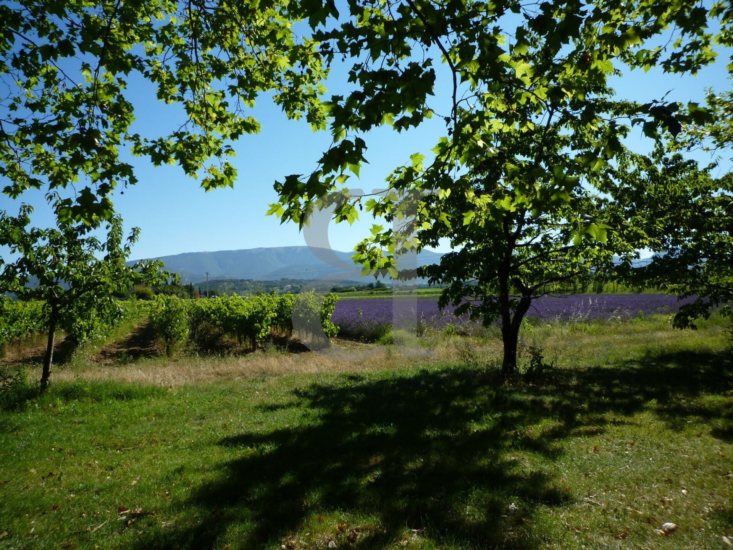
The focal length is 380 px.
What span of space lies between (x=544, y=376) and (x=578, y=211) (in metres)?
4.15

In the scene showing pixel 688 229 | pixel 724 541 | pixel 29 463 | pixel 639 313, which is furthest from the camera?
pixel 639 313

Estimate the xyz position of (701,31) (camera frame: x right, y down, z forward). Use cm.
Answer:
(361, -262, 409)

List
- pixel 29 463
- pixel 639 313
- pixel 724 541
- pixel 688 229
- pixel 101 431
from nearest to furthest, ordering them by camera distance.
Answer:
pixel 724 541
pixel 29 463
pixel 101 431
pixel 688 229
pixel 639 313

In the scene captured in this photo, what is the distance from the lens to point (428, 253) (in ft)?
35.8

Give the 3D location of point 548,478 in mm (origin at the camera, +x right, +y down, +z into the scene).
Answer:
(2085, 2330, 4355)

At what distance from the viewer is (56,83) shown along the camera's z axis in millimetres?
5941

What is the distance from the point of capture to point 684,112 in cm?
394

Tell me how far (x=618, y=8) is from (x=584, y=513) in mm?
5334

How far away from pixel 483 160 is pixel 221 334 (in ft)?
59.4

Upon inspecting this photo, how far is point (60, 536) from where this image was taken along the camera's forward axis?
3.50 meters

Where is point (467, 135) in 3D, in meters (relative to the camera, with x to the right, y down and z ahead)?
(0.95, -1.31, 3.58)

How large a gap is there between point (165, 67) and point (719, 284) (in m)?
13.9

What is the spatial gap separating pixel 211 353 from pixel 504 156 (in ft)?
49.9

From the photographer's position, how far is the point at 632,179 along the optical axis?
10.7m

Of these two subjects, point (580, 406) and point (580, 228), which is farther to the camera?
point (580, 406)

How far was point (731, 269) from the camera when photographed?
9375mm

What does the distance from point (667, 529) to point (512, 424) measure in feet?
9.98

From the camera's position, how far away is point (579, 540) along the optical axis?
322 centimetres

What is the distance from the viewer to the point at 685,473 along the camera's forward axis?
14.6 ft

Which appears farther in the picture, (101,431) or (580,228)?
(101,431)

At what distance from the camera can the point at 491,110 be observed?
461 cm
